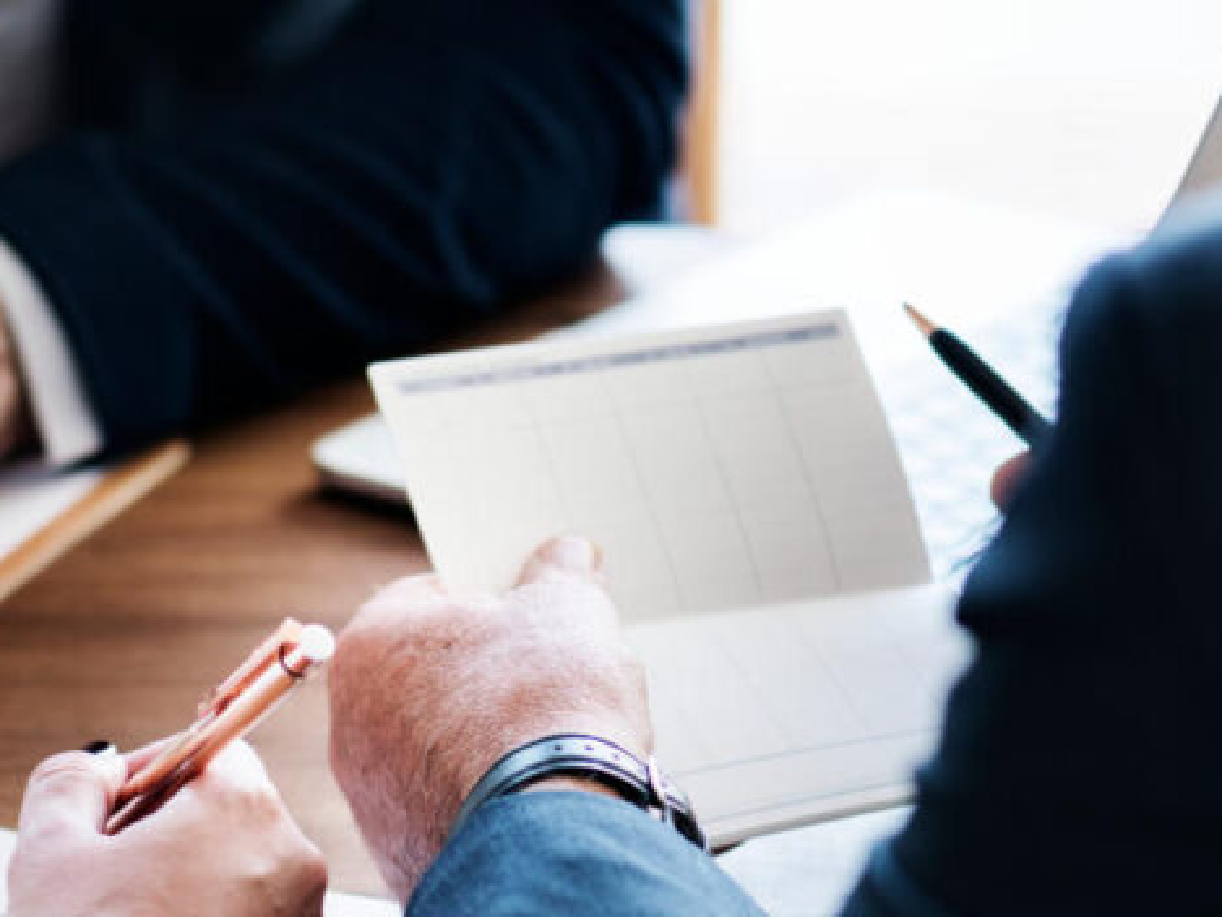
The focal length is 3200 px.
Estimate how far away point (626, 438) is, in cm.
100.9
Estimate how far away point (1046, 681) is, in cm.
63.8
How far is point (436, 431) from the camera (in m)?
0.991
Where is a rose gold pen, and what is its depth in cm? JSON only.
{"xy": [199, 743], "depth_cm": 86.8}
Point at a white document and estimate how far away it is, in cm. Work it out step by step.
Pixel: (710, 543)
Opposite edges: (480, 350), (934, 741)
Size in pixels = sqrt((934 - 480)**2 + (741 - 350)**2) = 599 px
Real size ~ 18.5 cm
Distance = focal length * real size / size in pixels = 3200 * 18.5 / 599 = 98.8 cm
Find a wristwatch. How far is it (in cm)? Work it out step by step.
Pixel: (590, 767)
Opposite edges: (493, 764), (694, 806)
Size in pixels = sqrt((694 - 493)**2 + (806 - 764)**2) = 205 px
Real size ~ 5.3 cm
Distance = focal length * real size / size in pixels = 3200 * 5.3 / 205 = 82.7 cm
